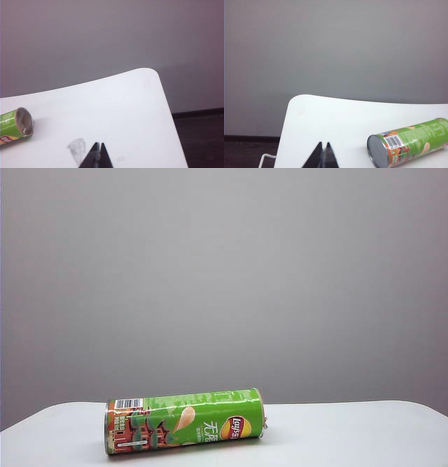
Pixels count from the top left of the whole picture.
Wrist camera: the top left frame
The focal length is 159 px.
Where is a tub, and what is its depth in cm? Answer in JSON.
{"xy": [12, 129], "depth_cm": 34.5}
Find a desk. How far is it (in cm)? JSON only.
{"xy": [122, 105], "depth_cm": 39.2}
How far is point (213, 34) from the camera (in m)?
0.685
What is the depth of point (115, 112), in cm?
37.9
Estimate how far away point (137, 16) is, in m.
0.643
